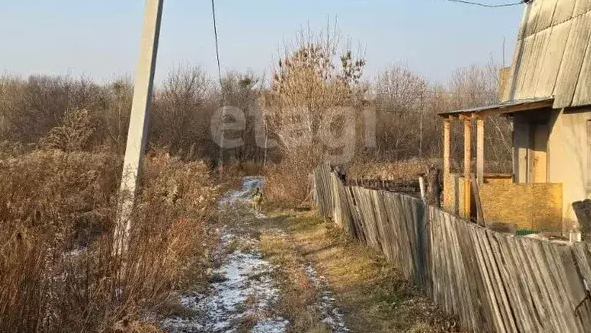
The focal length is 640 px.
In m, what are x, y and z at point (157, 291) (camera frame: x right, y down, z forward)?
(-1.01, 0.91, 4.76)

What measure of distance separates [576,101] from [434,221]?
6.39m

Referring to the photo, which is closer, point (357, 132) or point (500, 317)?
point (500, 317)

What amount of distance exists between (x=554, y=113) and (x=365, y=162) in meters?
9.99

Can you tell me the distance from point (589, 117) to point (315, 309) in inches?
296

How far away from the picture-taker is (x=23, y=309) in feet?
13.3

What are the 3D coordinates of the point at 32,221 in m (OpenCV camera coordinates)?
(-2.48, 0.51, 6.08)

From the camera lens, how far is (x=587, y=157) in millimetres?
12150

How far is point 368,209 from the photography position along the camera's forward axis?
11437 millimetres

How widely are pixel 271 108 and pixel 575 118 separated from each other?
12.0 meters

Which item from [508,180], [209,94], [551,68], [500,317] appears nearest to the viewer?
[500,317]

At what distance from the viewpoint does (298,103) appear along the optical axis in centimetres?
2171

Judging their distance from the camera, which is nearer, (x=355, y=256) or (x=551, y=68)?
(x=355, y=256)

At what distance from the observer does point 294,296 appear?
8064 millimetres

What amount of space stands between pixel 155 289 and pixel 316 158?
16538 mm

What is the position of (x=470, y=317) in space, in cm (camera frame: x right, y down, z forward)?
(166, 142, 618)

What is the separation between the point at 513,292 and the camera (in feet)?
16.4

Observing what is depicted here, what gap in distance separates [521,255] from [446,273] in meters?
2.15

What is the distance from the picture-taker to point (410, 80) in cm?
4261

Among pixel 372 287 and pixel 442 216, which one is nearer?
pixel 442 216

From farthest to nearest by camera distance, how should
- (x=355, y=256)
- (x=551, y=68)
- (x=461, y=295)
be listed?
(x=551, y=68) > (x=355, y=256) > (x=461, y=295)

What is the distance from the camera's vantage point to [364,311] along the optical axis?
300 inches

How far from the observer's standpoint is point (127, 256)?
4835 mm
